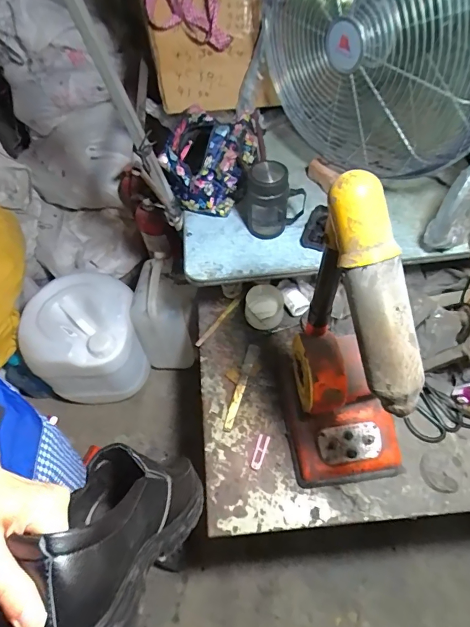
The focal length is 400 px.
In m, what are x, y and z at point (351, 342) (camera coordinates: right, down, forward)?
(0.197, 0.049, 0.678)

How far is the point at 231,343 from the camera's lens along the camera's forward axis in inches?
35.98

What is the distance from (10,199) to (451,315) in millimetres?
1292

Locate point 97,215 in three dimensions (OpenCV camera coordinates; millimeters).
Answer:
(-502, -356, 1462)

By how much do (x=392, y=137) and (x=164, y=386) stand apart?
93.9cm

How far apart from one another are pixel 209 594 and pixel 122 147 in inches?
51.07

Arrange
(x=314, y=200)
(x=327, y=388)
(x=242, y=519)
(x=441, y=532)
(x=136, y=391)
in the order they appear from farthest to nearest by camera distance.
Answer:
(x=136, y=391), (x=441, y=532), (x=314, y=200), (x=242, y=519), (x=327, y=388)

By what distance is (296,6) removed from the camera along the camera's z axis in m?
0.667

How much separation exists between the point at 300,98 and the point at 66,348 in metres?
0.815

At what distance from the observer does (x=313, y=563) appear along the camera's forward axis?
101.2cm

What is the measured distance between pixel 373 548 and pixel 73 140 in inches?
58.74

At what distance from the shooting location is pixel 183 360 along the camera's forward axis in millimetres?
1273

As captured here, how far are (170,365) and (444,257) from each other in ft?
2.768

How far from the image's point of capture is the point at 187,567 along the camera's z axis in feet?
3.260

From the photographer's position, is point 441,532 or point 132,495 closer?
point 132,495

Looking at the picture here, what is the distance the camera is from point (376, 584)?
3.162ft

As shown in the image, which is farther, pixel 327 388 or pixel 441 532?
pixel 441 532

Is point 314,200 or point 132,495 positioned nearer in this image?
point 132,495

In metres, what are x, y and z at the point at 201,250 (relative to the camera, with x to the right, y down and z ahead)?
(-0.069, -0.129, 0.824)

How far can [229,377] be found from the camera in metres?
0.872

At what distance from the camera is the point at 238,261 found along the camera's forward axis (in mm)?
807

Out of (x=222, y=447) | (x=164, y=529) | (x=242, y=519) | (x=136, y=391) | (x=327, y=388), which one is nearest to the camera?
(x=164, y=529)

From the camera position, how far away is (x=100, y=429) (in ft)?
4.013
